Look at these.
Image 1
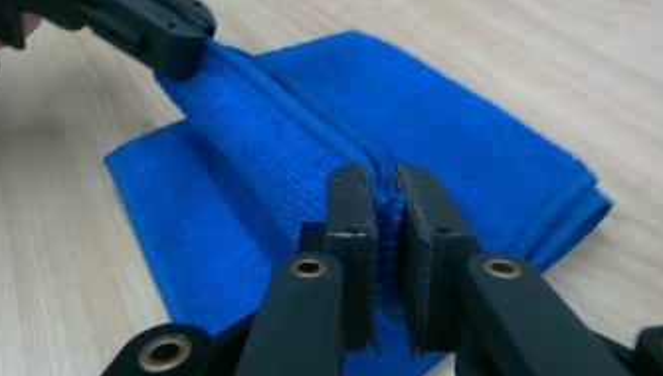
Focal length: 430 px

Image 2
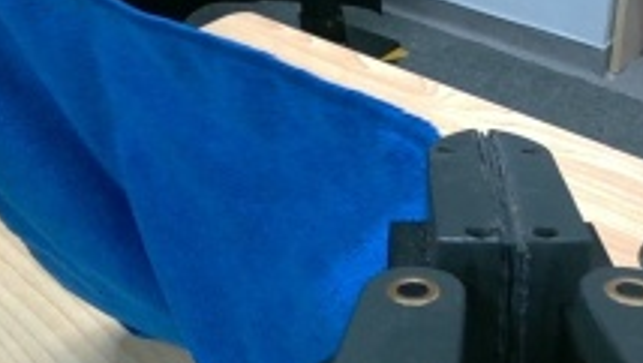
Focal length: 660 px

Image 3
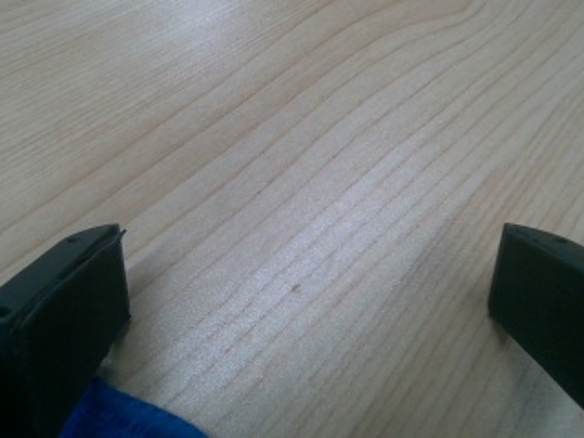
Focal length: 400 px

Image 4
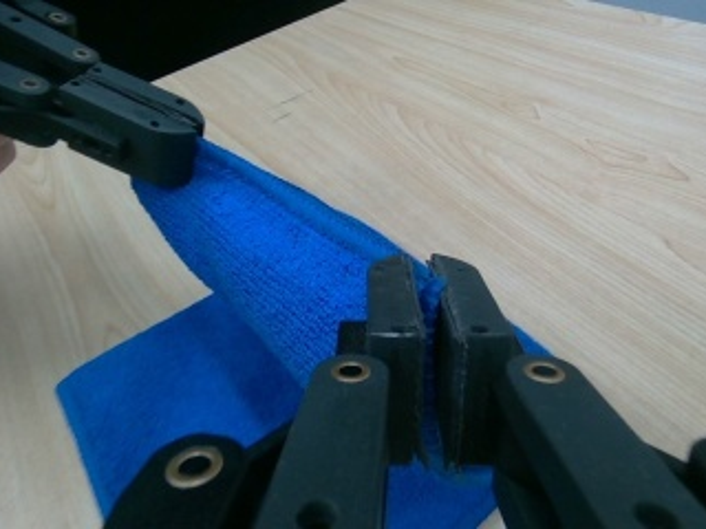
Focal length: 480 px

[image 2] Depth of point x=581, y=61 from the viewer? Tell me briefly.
162.4cm from the camera.
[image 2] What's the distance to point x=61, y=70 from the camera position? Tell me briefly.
I'd say 23.2cm.
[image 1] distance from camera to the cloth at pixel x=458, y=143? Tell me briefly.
Close to 16.6cm.
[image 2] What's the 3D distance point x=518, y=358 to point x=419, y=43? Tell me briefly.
Somewhere around 184.2cm.
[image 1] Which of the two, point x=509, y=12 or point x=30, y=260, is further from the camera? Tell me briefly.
Point x=509, y=12 is the more distant one.
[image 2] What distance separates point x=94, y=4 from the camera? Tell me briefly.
The depth is 21.7cm.
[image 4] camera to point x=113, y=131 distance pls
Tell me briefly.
Depth: 15.2cm.
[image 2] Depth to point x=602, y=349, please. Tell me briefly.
About 6.1cm from the camera.
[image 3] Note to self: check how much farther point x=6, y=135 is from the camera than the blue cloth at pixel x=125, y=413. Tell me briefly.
Point x=6, y=135 sits 4.1cm further back.
